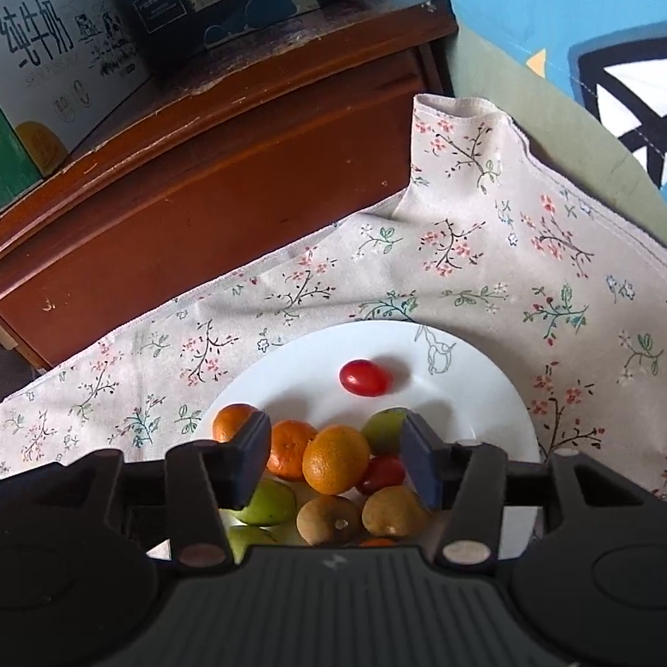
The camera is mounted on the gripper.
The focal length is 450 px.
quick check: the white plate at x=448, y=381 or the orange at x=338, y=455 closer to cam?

orange

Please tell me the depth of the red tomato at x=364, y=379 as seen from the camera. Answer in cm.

25.1

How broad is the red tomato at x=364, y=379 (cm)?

2.1

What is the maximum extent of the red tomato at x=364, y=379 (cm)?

3.0

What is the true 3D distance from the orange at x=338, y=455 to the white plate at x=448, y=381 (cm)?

7.8

